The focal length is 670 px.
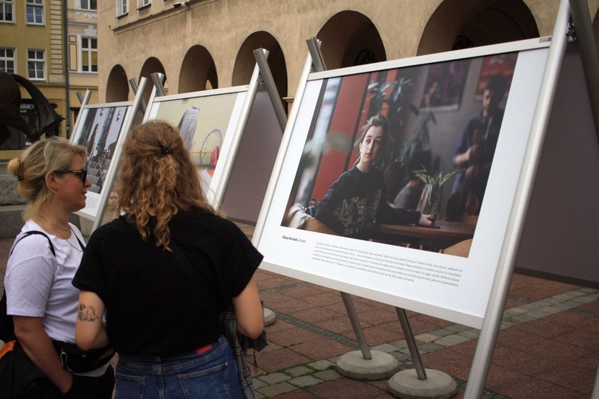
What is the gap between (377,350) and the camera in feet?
14.6

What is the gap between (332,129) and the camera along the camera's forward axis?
2975 mm

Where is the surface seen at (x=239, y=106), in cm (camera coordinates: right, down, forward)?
(-36, -57, 409)

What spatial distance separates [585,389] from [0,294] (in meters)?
4.91

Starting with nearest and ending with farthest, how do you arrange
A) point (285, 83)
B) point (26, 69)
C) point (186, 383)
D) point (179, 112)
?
point (186, 383), point (179, 112), point (285, 83), point (26, 69)

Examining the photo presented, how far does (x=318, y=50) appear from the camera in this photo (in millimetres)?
3227

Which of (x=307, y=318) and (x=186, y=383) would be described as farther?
(x=307, y=318)

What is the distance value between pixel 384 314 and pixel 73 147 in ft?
12.0

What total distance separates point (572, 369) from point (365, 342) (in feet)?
4.37

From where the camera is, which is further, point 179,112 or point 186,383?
point 179,112

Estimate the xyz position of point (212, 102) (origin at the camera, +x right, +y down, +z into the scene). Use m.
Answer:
(-0.57, -0.64, 4.41)

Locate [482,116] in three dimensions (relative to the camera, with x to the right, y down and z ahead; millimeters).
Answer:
(636, -287, 2330)

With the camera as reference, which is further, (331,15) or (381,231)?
(331,15)

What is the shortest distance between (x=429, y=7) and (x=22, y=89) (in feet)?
86.0

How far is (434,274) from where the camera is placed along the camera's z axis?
7.47 ft

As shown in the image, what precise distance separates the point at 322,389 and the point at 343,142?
5.26 ft

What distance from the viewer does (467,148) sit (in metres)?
2.34

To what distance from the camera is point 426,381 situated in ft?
12.1

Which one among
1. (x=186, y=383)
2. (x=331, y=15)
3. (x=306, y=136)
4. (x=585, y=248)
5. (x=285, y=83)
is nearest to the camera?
(x=186, y=383)

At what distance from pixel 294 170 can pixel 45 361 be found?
4.58 feet

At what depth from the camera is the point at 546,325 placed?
522 cm

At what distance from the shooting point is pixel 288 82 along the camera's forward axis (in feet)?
41.7

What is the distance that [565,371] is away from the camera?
416 centimetres
